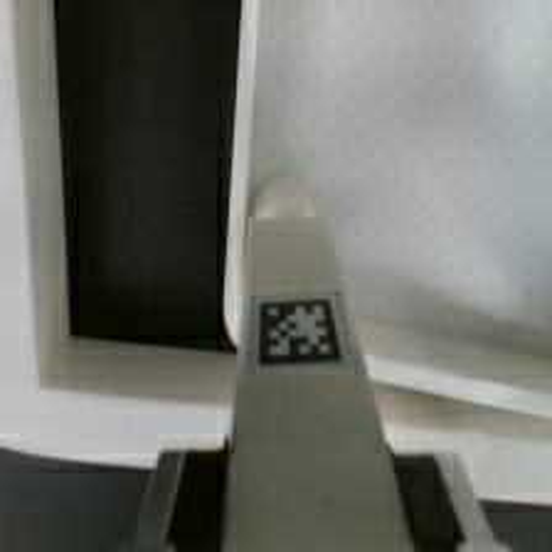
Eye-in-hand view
- Need depth of pixel (70, 262) from the camera.
- 7.6 inches
- Guess how far pixel (434, 52) is from the lens.
- 5.6 inches
- Note to self: check how much farther pixel (16, 469) is from the camera than pixel (499, 50).
- 1.4 inches
